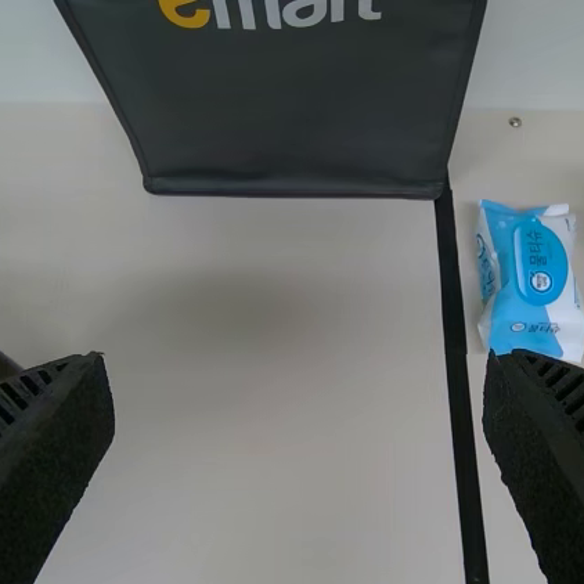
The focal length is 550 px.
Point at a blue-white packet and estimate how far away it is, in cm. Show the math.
Pixel: (534, 312)
Edge pixels: (480, 283), (574, 280)
Span in pixels = √((574 - 480)² + (283 - 280)²) = 94 px
Actual span ≈ 7.9 cm
Distance from the camera = focal length · actual span / span in pixels = 550 · 7.9 / 94 = 46.2 cm
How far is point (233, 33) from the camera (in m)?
0.379
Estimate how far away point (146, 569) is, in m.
0.395
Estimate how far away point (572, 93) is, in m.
0.586
